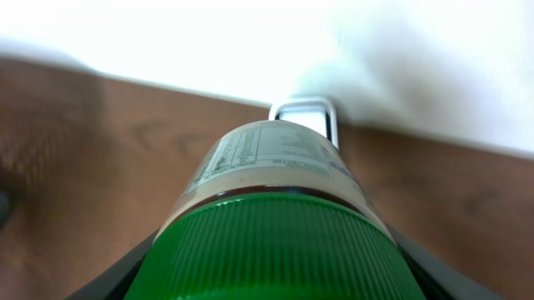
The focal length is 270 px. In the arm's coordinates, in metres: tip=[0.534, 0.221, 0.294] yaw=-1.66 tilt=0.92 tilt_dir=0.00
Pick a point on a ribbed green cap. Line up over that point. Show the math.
Ribbed green cap: pixel (277, 246)
Where the gripper would land: (263, 248)
Offset right in the image ≈ 0.008 m
Offset up in the image ≈ -0.005 m
Image right, in the arm's axes = (cos(yaw), sin(yaw)) = (cos(-1.66), sin(-1.66)) = (-0.089, -0.996)
Image up, in the arm's axes = (-sin(yaw), cos(yaw)) = (0.996, -0.089)
Move = offset right × image right + offset up × image up = 0.008 × (-0.089, -0.996) + (-0.005) × (0.996, -0.089) = (-0.006, -0.008) m
New position = tip + move = (0.534, 0.221) + (-0.006, -0.008) = (0.528, 0.213) m
Length of the move = √((-0.006)² + (-0.008)²) = 0.010 m
Already lined up (within 0.02 m)? 0.010 < 0.02, so yes
